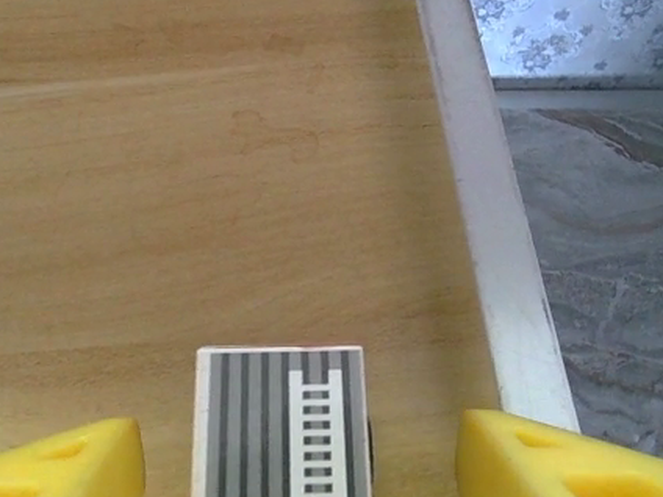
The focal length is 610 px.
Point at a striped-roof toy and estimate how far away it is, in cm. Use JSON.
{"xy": [283, 446], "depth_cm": 8.7}
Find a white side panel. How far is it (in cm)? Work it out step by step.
Pixel: (479, 180)
Opposite edges: (447, 142), (503, 128)
Apparent size = sqrt((503 - 447)**2 + (142 - 128)**2) = 58 px
Real size ~ 1.2 cm
Distance = focal length * real size / apparent size = 610 * 1.2 / 58 = 12.6 cm
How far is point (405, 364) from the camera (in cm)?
12.8
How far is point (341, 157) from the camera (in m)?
0.149
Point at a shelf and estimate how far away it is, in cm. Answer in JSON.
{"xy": [25, 149], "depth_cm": 15.3}
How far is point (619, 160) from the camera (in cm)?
52.0
